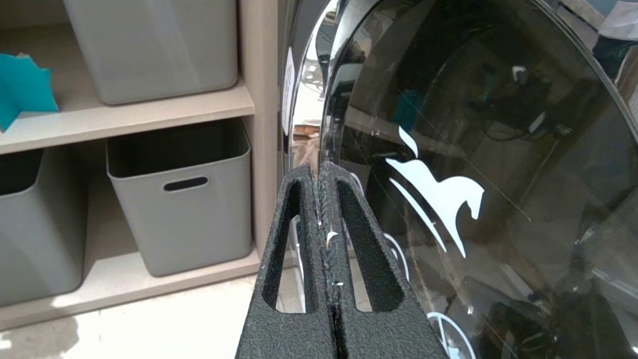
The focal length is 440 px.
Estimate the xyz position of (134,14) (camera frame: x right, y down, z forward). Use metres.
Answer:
(-0.263, -0.235, 0.619)

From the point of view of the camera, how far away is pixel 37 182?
712 millimetres

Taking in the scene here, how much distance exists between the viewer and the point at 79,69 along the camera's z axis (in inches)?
30.94

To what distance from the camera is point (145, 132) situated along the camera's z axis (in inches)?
37.98

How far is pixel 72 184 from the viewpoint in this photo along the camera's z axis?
93.3 centimetres

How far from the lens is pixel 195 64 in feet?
2.31

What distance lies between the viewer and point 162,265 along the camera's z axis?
91.7cm

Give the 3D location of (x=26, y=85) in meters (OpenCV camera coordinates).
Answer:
(-0.450, -0.146, 0.652)

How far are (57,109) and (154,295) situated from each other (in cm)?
45.3

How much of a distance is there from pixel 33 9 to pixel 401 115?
36.49 inches

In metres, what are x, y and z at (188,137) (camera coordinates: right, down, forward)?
(-0.291, -0.092, 0.974)

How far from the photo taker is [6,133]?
2.105 ft

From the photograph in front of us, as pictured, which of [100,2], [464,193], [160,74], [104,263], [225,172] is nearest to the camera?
[464,193]

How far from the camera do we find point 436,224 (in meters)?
0.30

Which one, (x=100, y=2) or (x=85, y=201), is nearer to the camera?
(x=100, y=2)

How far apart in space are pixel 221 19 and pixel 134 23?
0.414ft

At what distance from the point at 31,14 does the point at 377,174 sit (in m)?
0.91

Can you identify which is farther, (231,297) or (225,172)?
(231,297)

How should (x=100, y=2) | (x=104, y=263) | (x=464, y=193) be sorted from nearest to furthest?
1. (x=464, y=193)
2. (x=100, y=2)
3. (x=104, y=263)

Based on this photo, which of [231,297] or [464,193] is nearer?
[464,193]

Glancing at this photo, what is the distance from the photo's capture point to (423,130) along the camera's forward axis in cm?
29.7

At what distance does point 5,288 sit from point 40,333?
119mm

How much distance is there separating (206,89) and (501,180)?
0.59m
